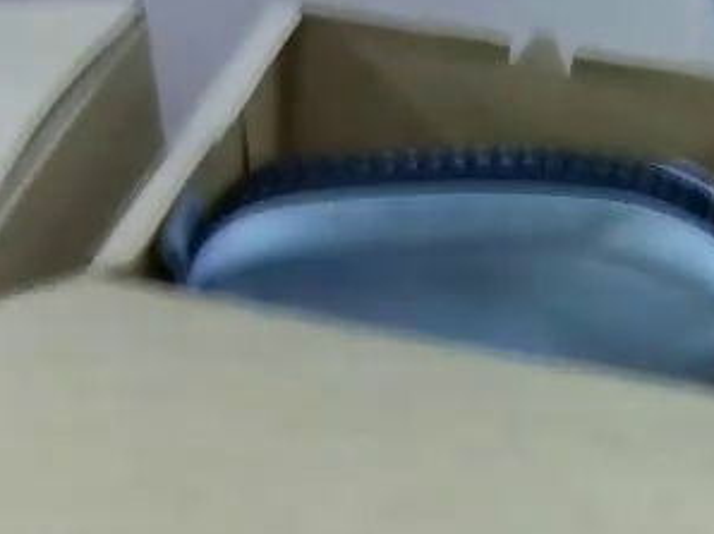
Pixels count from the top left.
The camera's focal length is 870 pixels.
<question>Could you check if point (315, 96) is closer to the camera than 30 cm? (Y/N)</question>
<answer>N</answer>
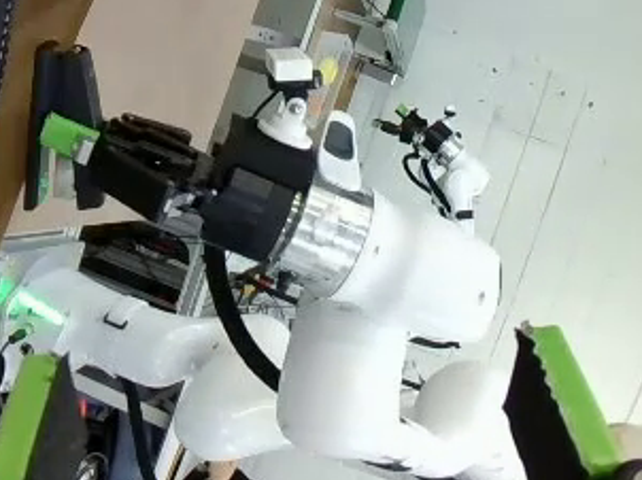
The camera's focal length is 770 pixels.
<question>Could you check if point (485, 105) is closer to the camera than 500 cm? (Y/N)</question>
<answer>Y</answer>
